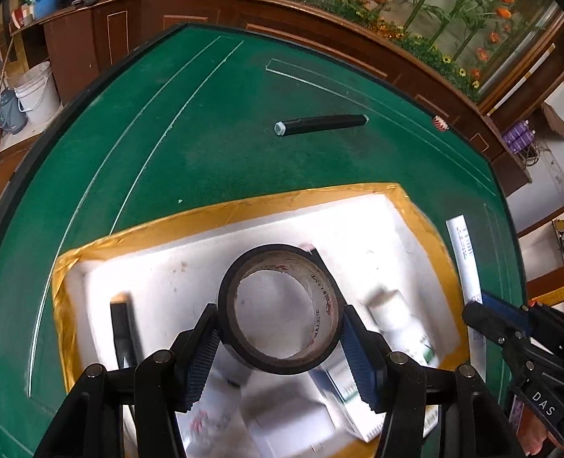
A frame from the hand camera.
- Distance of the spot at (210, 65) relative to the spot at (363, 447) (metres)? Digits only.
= 0.449
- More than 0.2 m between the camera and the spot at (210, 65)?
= yep
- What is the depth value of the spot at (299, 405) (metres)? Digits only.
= 0.116
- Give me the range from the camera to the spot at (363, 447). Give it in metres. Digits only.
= 0.109
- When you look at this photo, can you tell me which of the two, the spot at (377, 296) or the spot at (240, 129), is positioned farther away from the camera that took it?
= spot at (240, 129)
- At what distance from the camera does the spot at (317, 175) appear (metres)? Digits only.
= 0.240
